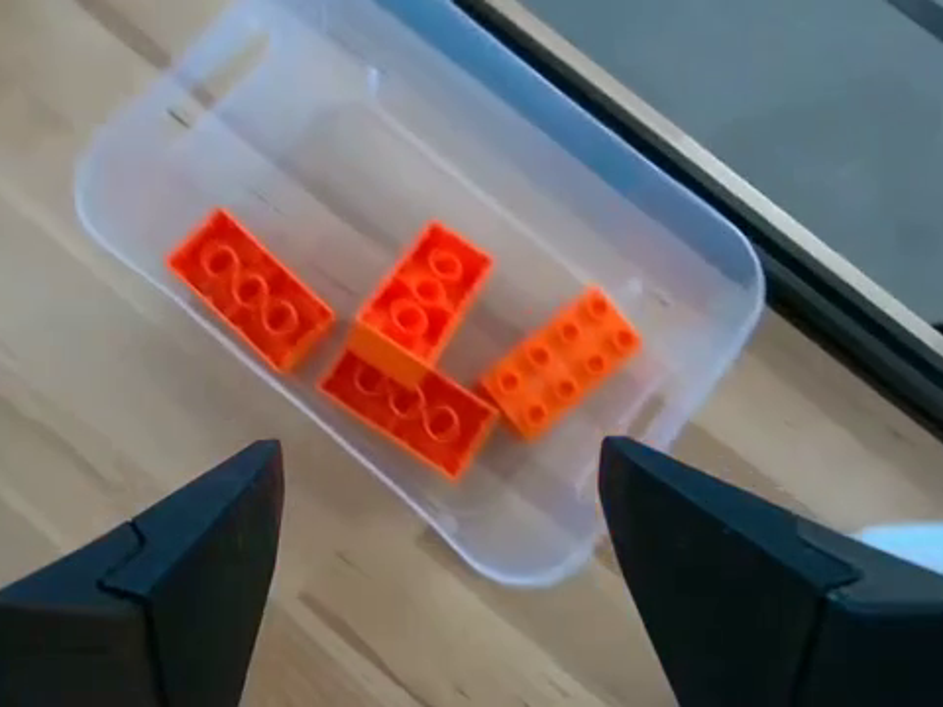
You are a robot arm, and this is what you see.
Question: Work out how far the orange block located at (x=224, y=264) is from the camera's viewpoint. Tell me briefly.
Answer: About 257mm from the camera.

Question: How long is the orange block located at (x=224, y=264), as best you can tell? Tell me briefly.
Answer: Somewhere around 67mm.

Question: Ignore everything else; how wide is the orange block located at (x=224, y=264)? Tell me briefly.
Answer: About 32mm, judging by the image.

